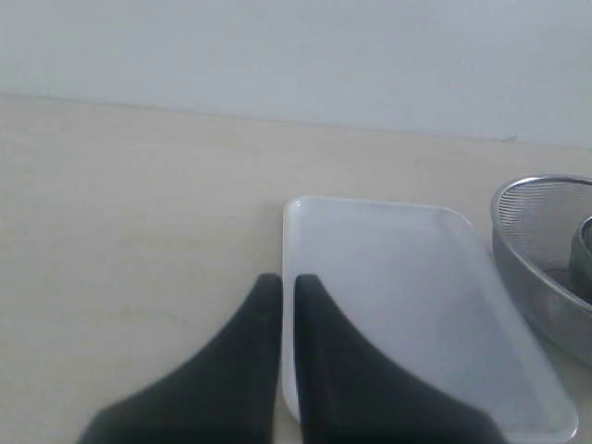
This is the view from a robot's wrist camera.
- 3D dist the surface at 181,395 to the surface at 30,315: 0.315m
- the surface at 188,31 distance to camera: 0.568m
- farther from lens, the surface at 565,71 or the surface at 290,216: the surface at 565,71
